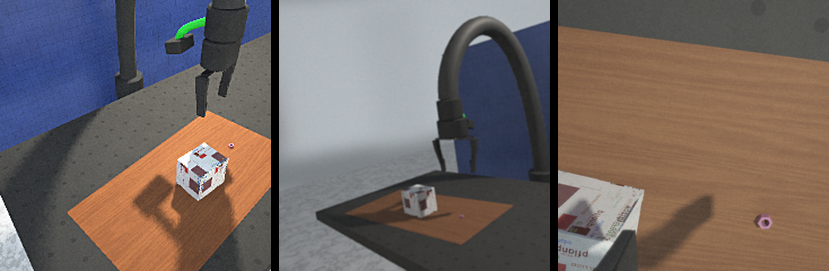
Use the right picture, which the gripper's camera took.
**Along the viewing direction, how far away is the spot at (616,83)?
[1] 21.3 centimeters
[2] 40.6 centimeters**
[1] 21.3 centimeters

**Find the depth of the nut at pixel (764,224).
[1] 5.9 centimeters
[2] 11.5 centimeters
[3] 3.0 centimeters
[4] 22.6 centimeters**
[4] 22.6 centimeters

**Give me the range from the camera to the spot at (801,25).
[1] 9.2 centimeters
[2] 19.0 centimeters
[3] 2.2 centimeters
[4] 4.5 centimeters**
[2] 19.0 centimeters

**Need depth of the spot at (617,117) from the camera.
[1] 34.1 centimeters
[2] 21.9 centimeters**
[2] 21.9 centimeters

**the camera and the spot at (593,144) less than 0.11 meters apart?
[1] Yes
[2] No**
[2] No

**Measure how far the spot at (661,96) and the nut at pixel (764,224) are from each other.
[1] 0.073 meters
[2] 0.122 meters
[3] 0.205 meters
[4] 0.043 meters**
[2] 0.122 meters

